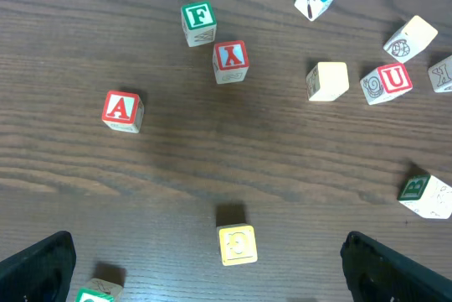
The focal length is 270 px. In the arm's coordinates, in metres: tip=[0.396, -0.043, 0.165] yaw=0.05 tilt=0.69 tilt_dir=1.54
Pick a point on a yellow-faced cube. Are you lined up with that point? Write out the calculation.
Yellow-faced cube: at (234, 235)
Spot straight below the gripper: (192, 227)
Gap right in the picture ≈ 0.036 m
Gap up in the picture ≈ -0.006 m
Picture right, in the arm's axes = (cos(yaw), sin(yaw)) = (cos(0.05), sin(0.05)) = (0.999, 0.050)
Picture up, in the arm's axes = (-sin(yaw), cos(yaw)) = (-0.050, 0.999)
Move = gap right · picture right + gap up · picture up = 0.036 · (0.999, 0.050) + (-0.006) · (-0.050, 0.999) = (0.036, -0.004) m
Target = tip + move = (0.396, -0.043) + (0.036, -0.004) = (0.432, -0.047) m
Length of the move = √(0.036² + (-0.004)²) = 0.036 m
Lined up (within 0.02 m)? 0.036 ≥ 0.02, so no
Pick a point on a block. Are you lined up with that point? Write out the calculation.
Block: at (413, 37)
Spot straight below the gripper: (192, 227)
Gap right in the picture ≈ 0.227 m
Gap up in the picture ≈ 0.192 m
Picture right, in the arm's axes = (cos(yaw), sin(yaw)) = (cos(0.05), sin(0.05)) = (0.999, 0.050)
Picture up, in the arm's axes = (-sin(yaw), cos(yaw)) = (-0.050, 0.999)
Move = gap right · picture right + gap up · picture up = 0.227 · (0.999, 0.050) + 0.192 · (-0.050, 0.999) = (0.217, 0.203) m
Target = tip + move = (0.396, -0.043) + (0.217, 0.203) = (0.613, 0.160) m
Length of the move = √(0.217² + 0.203²) = 0.297 m
Lined up (within 0.02 m)? 0.297 ≥ 0.02, so no
